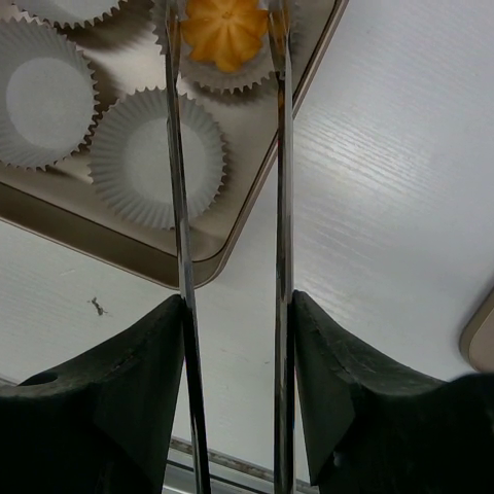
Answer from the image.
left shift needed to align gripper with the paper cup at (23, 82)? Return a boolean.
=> True
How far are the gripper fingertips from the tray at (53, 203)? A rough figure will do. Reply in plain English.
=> The fingertips are 0.15 m from the tray at (53, 203).
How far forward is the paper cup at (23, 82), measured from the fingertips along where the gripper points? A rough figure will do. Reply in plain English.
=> The paper cup at (23, 82) is 0.12 m ahead.
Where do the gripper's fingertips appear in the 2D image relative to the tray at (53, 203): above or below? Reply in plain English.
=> In the 2D image, the gripper's fingertips are below the tray at (53, 203).
